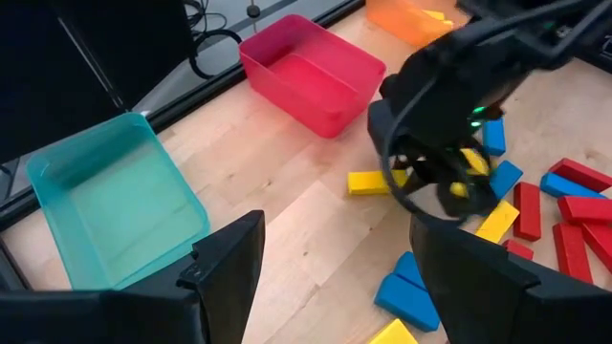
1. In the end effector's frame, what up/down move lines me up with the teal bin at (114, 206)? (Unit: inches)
Down 4.2 in.
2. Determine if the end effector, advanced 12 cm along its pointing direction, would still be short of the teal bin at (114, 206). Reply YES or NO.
YES.
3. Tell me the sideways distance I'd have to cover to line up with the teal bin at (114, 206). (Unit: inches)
Left 9.6 in.
